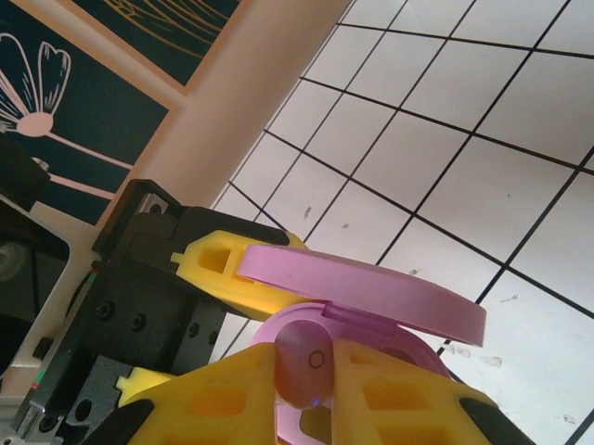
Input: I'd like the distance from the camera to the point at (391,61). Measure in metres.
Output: 0.472 metres from the camera.
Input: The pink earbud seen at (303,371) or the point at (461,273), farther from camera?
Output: It would be the point at (461,273).
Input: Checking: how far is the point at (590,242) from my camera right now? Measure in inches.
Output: Around 10.9 inches.
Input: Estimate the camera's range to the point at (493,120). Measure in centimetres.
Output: Its depth is about 36.0 centimetres.
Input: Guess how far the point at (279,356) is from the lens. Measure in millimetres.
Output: The point at (279,356) sits about 90 millimetres away.
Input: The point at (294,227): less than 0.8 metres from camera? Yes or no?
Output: Yes
